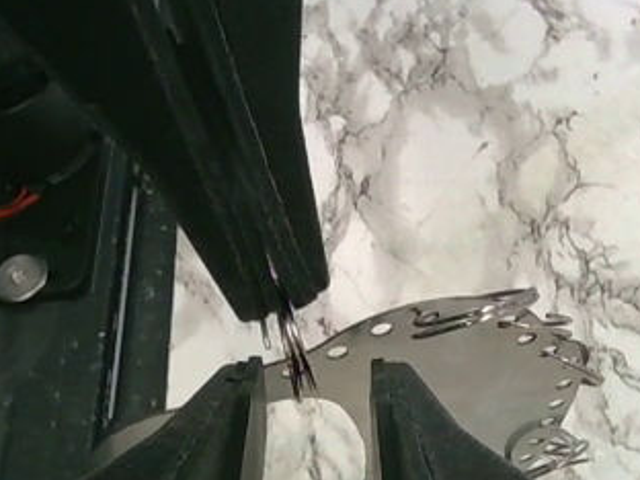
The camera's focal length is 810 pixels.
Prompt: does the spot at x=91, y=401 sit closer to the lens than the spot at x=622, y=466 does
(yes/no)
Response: No

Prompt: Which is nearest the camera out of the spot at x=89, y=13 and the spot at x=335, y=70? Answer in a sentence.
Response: The spot at x=89, y=13 is closer.

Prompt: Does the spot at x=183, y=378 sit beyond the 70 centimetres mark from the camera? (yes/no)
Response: No

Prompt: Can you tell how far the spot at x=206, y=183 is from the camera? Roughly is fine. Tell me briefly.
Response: Looks like 11 centimetres.

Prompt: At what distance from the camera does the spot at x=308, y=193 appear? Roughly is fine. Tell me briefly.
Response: Around 12 centimetres.

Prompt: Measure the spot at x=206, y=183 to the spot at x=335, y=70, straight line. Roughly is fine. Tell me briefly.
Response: Roughly 40 centimetres.

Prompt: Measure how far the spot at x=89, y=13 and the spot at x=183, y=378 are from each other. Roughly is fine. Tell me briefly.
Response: About 30 centimetres apart.

